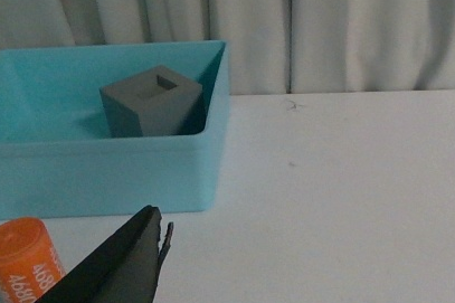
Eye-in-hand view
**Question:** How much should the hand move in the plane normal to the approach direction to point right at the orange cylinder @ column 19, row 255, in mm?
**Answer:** left 207 millimeters; down 188 millimeters

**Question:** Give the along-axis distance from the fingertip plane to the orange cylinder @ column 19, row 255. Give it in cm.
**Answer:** roughly 15.2 centimeters

